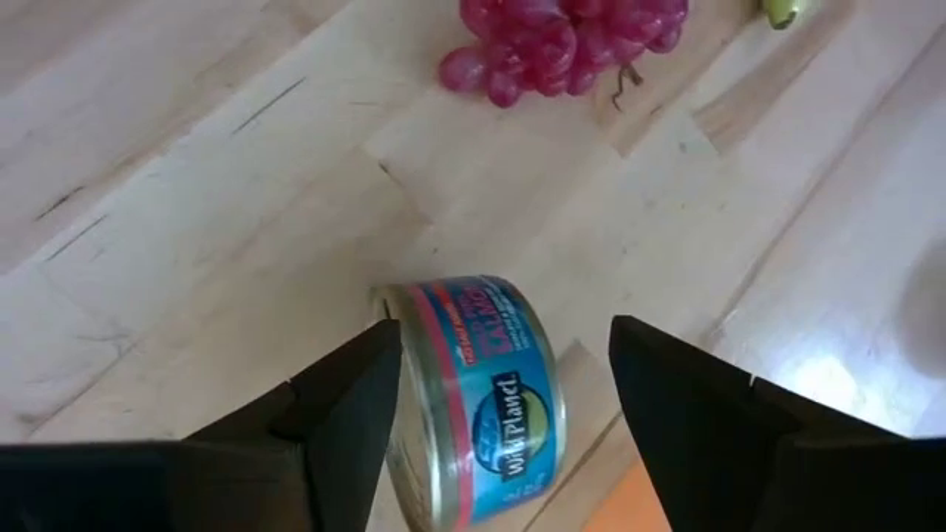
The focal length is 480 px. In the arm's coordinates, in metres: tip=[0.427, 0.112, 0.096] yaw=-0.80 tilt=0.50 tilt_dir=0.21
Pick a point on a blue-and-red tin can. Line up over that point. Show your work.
Blue-and-red tin can: at (481, 398)
Where the gripper would land: (478, 331)
Gap right in the picture: about -0.001 m
Gap up in the picture: about -0.017 m
Picture right, in the arm's axes = (cos(yaw), sin(yaw)) = (cos(-0.80), sin(-0.80)) = (0.697, -0.717)
Picture up, in the arm's axes = (-sin(yaw), cos(yaw)) = (0.717, 0.697)
Move = gap right * picture right + gap up * picture up = -0.001 * (0.697, -0.717) + (-0.017) * (0.717, 0.697) = (-0.013, -0.011) m
Goal = tip + move = (0.427, 0.112) + (-0.013, -0.011) = (0.414, 0.101) m
Distance to move = sqrt((-0.013)^2 + (-0.011)^2) = 0.017 m
Lined up to begin with (within 0.02 m)? 0.017 < 0.02, so yes
